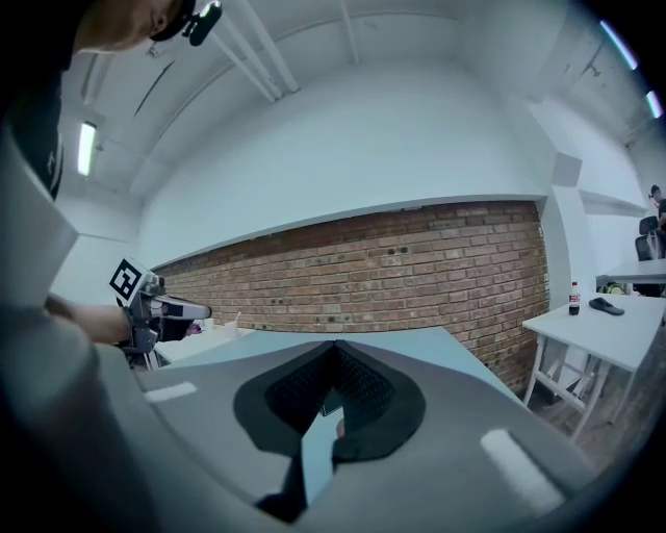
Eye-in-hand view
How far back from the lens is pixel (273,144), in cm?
95.0
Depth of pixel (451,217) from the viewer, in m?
0.744
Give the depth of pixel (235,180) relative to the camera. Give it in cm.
102.8
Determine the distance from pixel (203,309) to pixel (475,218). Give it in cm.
119.0
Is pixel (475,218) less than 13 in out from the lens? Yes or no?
No
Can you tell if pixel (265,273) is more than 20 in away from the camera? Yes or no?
Yes
